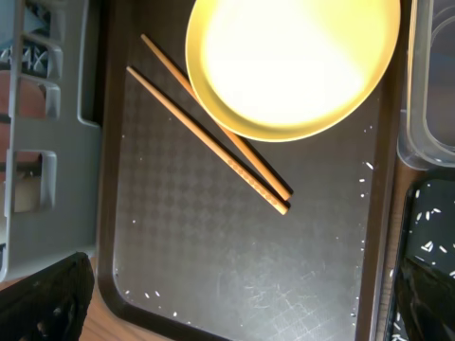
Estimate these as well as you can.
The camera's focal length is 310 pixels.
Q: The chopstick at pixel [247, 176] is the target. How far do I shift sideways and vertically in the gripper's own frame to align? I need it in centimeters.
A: 0.6 cm right, 5.7 cm down
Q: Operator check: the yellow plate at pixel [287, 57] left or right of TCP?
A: Right
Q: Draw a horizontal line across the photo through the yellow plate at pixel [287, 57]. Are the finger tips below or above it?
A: Below
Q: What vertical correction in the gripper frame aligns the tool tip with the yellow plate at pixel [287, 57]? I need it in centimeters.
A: 4.8 cm up
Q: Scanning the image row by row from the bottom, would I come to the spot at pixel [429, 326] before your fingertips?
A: Yes
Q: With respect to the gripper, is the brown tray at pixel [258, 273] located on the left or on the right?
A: Right
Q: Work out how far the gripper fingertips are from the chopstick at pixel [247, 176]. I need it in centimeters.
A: 20.0 cm
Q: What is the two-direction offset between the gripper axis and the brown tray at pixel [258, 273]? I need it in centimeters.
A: 1.7 cm right, 14.0 cm down
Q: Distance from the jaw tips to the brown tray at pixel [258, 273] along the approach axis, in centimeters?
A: 15.3 cm
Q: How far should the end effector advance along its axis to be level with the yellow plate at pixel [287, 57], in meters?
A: 0.223 m
